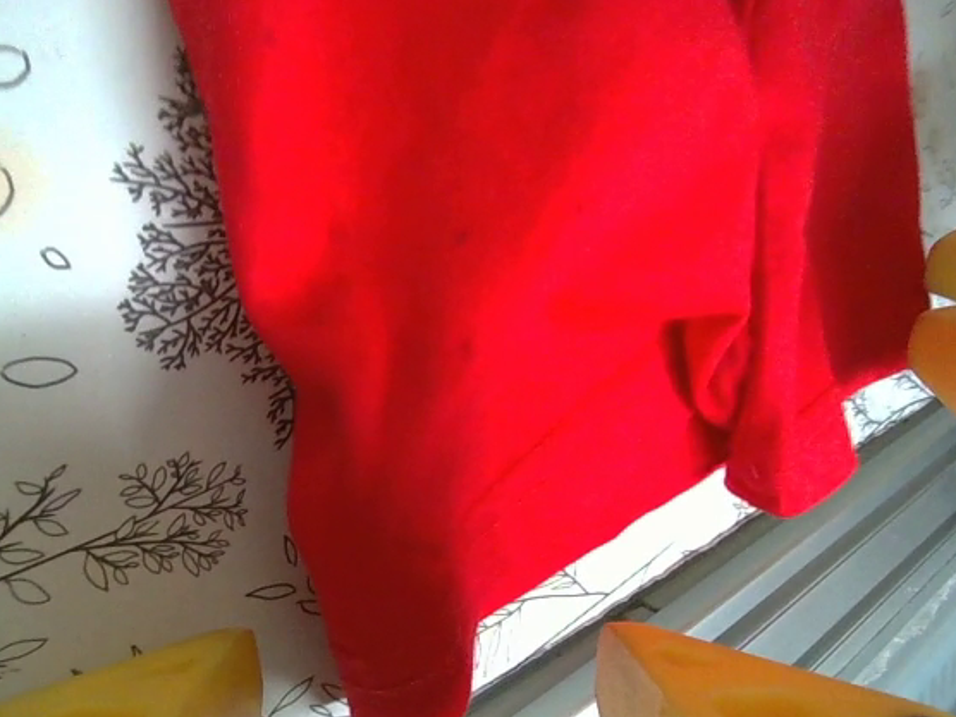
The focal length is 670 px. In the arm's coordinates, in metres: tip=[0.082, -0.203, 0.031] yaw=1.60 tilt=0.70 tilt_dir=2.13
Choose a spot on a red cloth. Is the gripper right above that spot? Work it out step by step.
Red cloth: at (576, 253)
Where the gripper would land: (405, 639)
Error right in the image: about 0.024 m
Error up in the image: about 0.055 m
Image right, in the arm's axes = (cos(yaw), sin(yaw)) = (cos(1.60), sin(1.60)) = (-0.029, 1.000)
Image up, in the arm's axes = (-sin(yaw), cos(yaw)) = (-1.000, -0.029)
Move = error right * image right + error up * image up = 0.024 * (-0.029, 1.000) + 0.055 * (-1.000, -0.029) = (-0.056, 0.022) m
New position = tip + move = (0.082, -0.203) + (-0.056, 0.022) = (0.026, -0.181) m
Length of the move = sqrt((-0.056)^2 + 0.022^2) = 0.060 m
Lined up (within 0.02 m)? 0.060 >= 0.02, so no
